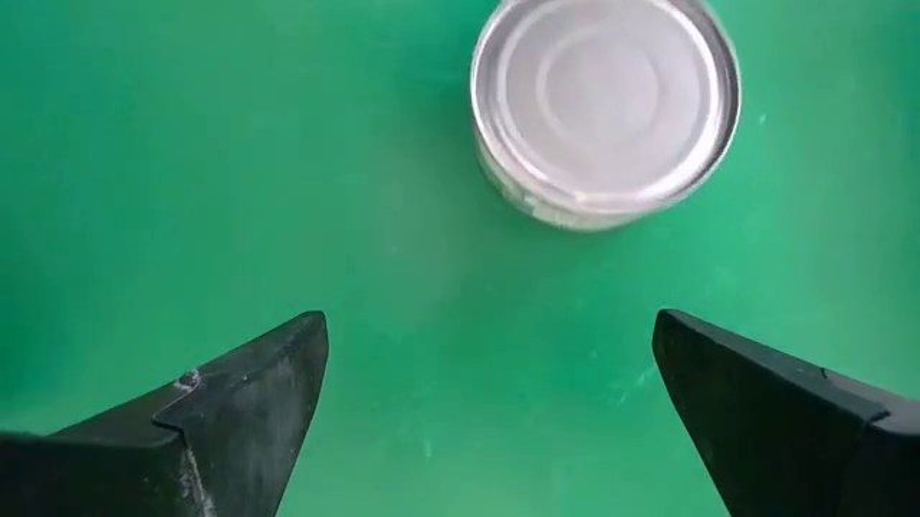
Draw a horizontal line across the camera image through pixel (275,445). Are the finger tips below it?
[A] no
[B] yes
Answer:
[A] no
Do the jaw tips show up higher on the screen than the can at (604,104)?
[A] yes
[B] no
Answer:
[B] no
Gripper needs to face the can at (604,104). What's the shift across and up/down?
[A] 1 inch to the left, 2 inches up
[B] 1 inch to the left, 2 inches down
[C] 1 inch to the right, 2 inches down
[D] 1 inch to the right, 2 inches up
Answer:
[D] 1 inch to the right, 2 inches up
